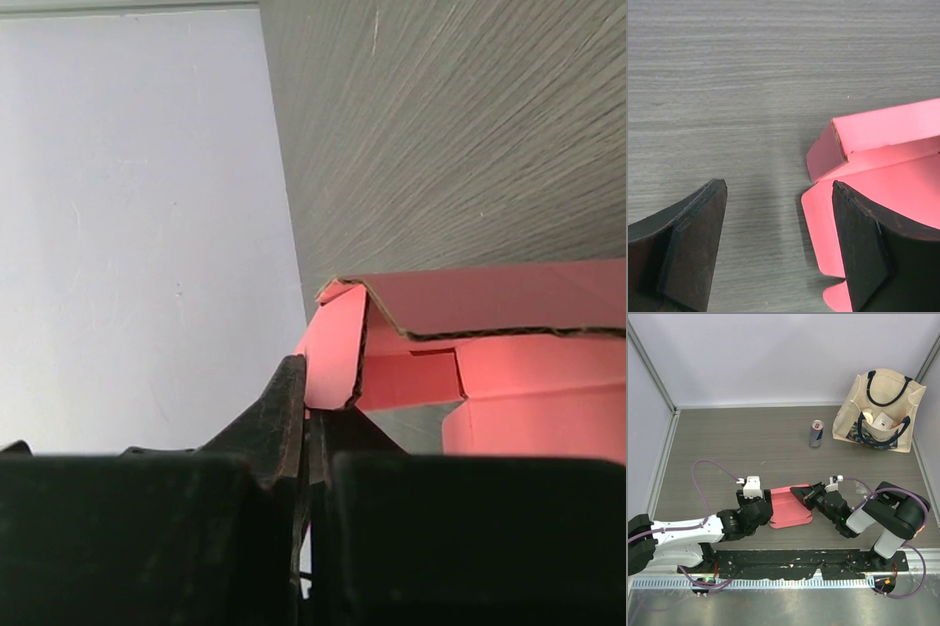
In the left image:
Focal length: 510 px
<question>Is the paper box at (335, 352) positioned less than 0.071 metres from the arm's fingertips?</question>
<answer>yes</answer>
